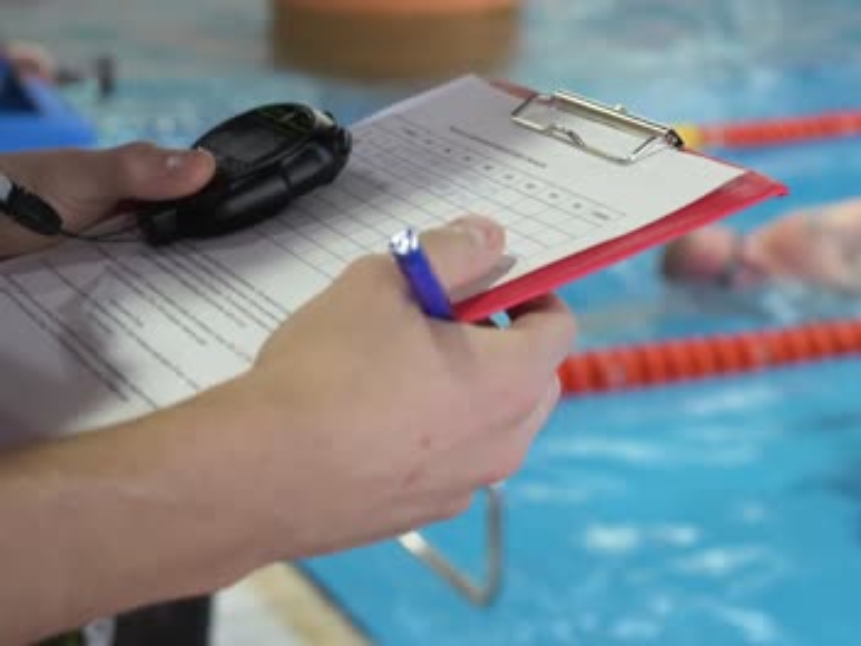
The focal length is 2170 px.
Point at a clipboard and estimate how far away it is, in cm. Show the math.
Pixel: (620, 152)
Endpoints: (456, 304), (757, 172)
Size in pixels = sqrt((757 - 456)^2 + (304 - 172)^2) = 329 px
True size: about 17.2 cm
Depth = focal length * true size / size in pixels = 2170 * 17.2 / 329 = 113.4 cm
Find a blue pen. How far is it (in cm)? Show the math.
Pixel: (419, 275)
Endpoints: (397, 233), (443, 319)
Size in pixels = sqrt((443 - 397)^2 + (319 - 233)^2) = 98 px
True size: about 4.4 cm
Depth = focal length * true size / size in pixels = 2170 * 4.4 / 98 = 97.4 cm
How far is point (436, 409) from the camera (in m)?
0.975
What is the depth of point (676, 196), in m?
1.070
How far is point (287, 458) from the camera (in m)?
0.952
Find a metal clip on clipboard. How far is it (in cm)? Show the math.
Pixel: (595, 118)
Endpoints: (517, 106), (678, 148)
Size in pixels = sqrt((678 - 517)^2 + (148 - 106)^2) = 166 px
True size: about 9.1 cm
Depth = focal length * true size / size in pixels = 2170 * 9.1 / 166 = 119.0 cm
